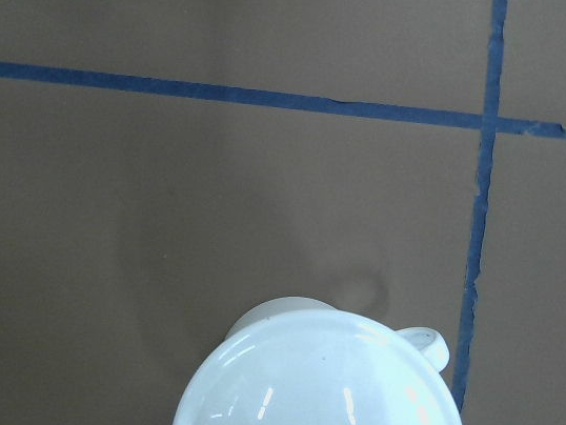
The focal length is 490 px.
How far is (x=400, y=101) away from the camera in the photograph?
1.033 feet

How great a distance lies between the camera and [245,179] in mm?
313

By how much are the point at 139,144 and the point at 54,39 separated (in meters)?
0.086

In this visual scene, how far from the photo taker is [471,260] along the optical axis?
1.029 feet

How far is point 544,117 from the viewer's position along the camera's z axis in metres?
0.315

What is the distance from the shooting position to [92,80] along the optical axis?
1.027 feet

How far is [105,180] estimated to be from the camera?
312 mm

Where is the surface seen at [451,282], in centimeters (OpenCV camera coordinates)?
(10.9, 4.5, 31.3)

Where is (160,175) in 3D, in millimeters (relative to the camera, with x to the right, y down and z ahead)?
(-78, -24, 313)

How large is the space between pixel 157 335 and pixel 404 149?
197 mm

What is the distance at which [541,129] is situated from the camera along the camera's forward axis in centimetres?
31.5

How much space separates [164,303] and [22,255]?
3.72 inches

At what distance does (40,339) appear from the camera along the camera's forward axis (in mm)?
310

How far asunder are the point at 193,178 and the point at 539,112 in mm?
226

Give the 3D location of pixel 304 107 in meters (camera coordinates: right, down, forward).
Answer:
(0.014, -0.067, 0.314)

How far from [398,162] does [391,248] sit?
2.18 inches

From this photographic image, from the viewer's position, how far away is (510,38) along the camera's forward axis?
316 millimetres

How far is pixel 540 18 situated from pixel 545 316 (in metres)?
0.192
